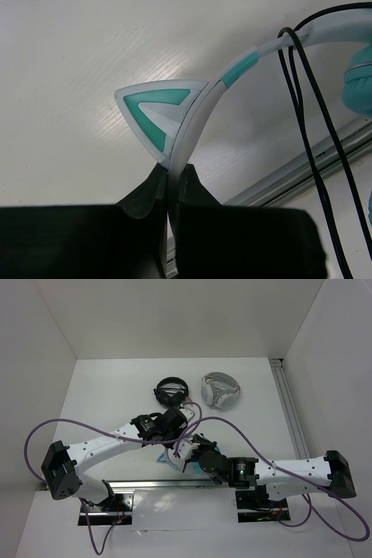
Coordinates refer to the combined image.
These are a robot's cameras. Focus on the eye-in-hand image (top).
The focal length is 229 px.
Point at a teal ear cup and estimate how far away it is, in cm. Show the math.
Pixel: (360, 81)
Endpoints: (357, 53), (357, 113)
Size in the image = 113 - 53 = 60 px
True size: about 3.6 cm
Distance = focal length * true size / size in the image = 229 * 3.6 / 60 = 13.7 cm
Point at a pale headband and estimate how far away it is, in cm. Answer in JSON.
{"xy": [198, 113], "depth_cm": 11.9}
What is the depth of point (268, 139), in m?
0.264
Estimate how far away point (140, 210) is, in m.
0.073
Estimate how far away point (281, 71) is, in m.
0.239
